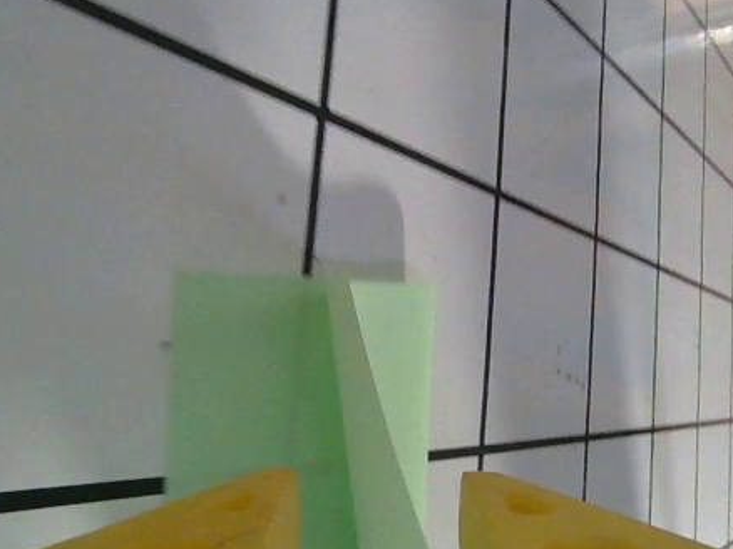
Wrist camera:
Lining my fingers up with the paper plane @ (270, 374) takes a sideways move of 27 mm left.
The approach-axis offset between the TCP and the paper plane @ (270, 374) is 73 mm.
